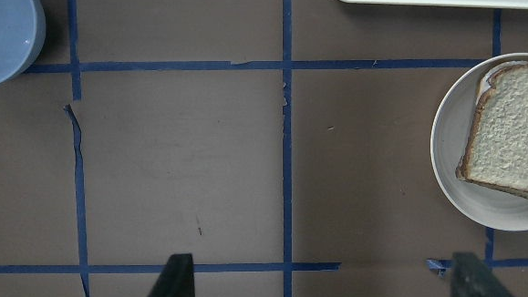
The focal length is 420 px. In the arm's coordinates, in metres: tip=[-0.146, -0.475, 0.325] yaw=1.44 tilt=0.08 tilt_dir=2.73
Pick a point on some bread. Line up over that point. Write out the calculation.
Bread: at (515, 154)
Where the gripper would land: (293, 153)
Error right in the image ≈ 0.237 m
Error up in the image ≈ -0.002 m
Image right, in the arm's axes = (cos(yaw), sin(yaw)) = (cos(1.44), sin(1.44)) = (0.130, 0.991)
Image up, in the arm's axes = (-sin(yaw), cos(yaw)) = (-0.991, 0.130)
Move = error right × image right + error up × image up = 0.237 × (0.130, 0.991) + (-0.002) × (-0.991, 0.130) = (0.033, 0.235) m
Target = tip + move = (-0.146, -0.475) + (0.033, 0.235) = (-0.113, -0.240) m
Length of the move = √(0.033² + 0.235²) = 0.237 m
Lined up before the move (within 0.02 m)? 0.237 ≥ 0.02, so no
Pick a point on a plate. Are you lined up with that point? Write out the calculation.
Plate: at (495, 209)
Where the gripper would land: (293, 153)
Error right in the image ≈ 0.232 m
Error up in the image ≈ -0.069 m
Image right, in the arm's axes = (cos(yaw), sin(yaw)) = (cos(1.44), sin(1.44)) = (0.130, 0.991)
Image up, in the arm's axes = (-sin(yaw), cos(yaw)) = (-0.991, 0.130)
Move = error right × image right + error up × image up = 0.232 × (0.130, 0.991) + (-0.069) × (-0.991, 0.130) = (0.099, 0.221) m
Target = tip + move = (-0.146, -0.475) + (0.099, 0.221) = (-0.047, -0.254) m
Length of the move = √(0.099² + 0.221²) = 0.242 m
Lined up (within 0.02 m)? 0.242 ≥ 0.02, so no
